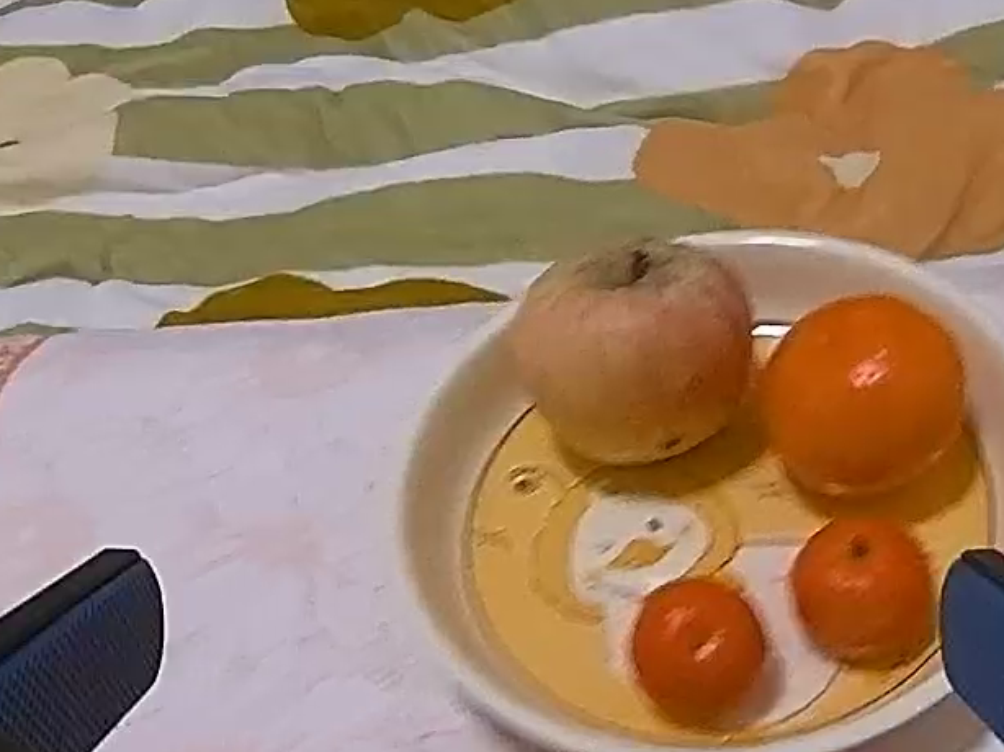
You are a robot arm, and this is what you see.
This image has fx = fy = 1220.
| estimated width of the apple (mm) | 70 |
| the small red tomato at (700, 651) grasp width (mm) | 35 |
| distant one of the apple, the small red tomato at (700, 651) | apple |
